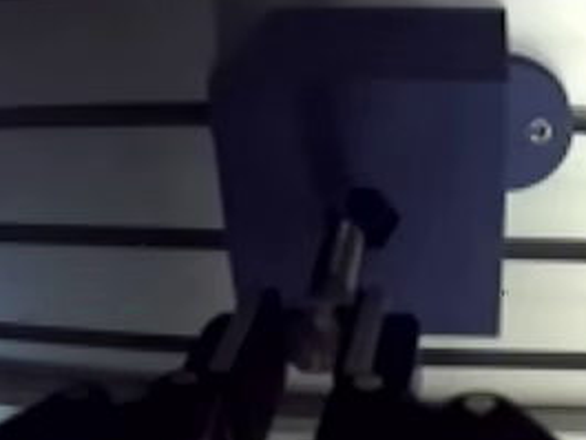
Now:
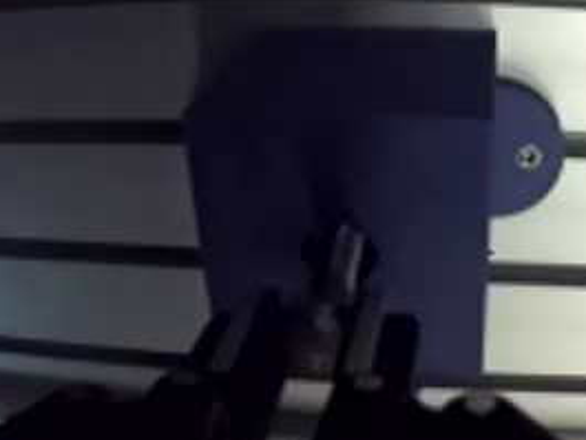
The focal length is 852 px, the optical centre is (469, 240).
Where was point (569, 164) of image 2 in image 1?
[578, 138]
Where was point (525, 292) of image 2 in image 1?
[538, 268]
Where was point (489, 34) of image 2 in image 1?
[499, 12]
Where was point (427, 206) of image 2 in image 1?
[445, 169]
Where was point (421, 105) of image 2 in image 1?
[437, 71]
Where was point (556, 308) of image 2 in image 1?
[566, 284]
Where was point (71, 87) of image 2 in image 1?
[89, 71]
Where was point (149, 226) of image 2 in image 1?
[165, 209]
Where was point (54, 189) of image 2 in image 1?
[70, 173]
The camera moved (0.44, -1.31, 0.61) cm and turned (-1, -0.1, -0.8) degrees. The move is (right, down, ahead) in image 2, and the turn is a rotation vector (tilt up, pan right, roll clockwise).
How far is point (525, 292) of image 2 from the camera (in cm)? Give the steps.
Match in image 1: (538, 268)
Lens distortion: small
With the camera's turn undone = (538, 268) rotated by (1, 0.1, 0.8) degrees = (539, 254)
Parallax in y = 254 - 292 = -38 px
Pixels from centre = 254 - 240 = 14 px
Depth = (focal length * move down - pixels from centre * move ahead) / parallax = (852 * (-1.31) - 14 * 0.61) / (-38) = (-1116.12 - 8.54) / (-38) = -1124.66 / (-38) = 29.6 cm
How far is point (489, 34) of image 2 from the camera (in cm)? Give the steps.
Match in image 1: (499, 12)
Lens distortion: too large to triangulate
Depth by eye: about 24.6 cm
